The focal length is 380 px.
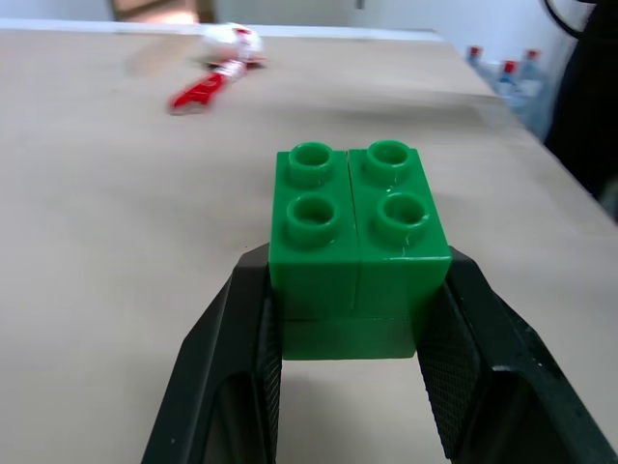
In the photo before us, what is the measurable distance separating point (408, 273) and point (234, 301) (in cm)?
3.2

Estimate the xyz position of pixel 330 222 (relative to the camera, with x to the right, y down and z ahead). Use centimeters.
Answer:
(0.4, -0.2, 6.9)

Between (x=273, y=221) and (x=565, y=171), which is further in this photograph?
(x=565, y=171)

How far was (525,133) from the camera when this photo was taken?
1.024 feet

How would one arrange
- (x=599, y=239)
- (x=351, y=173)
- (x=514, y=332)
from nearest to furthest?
(x=514, y=332) < (x=351, y=173) < (x=599, y=239)

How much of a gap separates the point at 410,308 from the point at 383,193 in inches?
0.94

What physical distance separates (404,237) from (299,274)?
0.020 m

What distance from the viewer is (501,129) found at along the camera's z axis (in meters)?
0.318

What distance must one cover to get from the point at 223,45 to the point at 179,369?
15.91 inches

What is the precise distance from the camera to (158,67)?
0.427 m

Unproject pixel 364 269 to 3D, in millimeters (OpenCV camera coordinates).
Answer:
(10, 6, 69)

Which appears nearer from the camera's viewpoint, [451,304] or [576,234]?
[451,304]

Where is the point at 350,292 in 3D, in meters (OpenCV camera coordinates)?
(0.008, 0.011, 0.072)

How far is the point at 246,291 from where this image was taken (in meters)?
0.068

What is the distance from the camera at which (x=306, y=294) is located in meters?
0.073

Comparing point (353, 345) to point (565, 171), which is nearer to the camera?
point (353, 345)

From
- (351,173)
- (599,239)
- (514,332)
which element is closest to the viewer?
(514,332)

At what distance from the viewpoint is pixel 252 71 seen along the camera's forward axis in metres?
0.432

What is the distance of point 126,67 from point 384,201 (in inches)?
17.72

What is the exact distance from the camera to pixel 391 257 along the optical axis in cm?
6.8

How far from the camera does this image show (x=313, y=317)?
0.253 feet

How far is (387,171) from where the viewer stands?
0.261ft

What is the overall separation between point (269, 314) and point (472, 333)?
3.4cm
